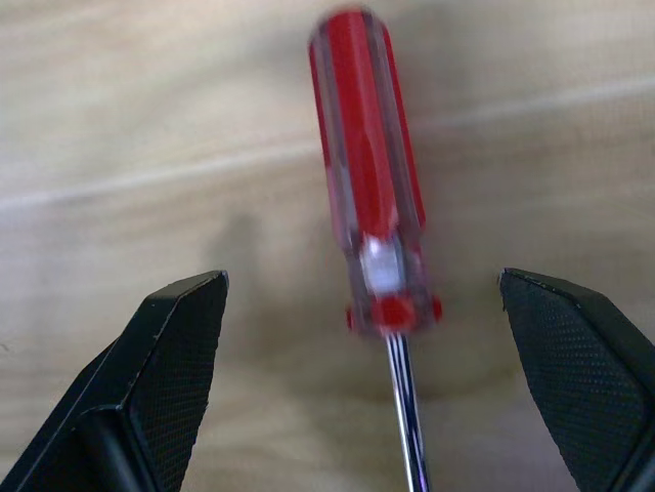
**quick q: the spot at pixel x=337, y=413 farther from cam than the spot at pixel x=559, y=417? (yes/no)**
yes

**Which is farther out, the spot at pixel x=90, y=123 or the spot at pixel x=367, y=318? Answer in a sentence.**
The spot at pixel x=90, y=123 is further away.

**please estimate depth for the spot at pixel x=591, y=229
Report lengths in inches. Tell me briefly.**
Maybe 4.0 inches.

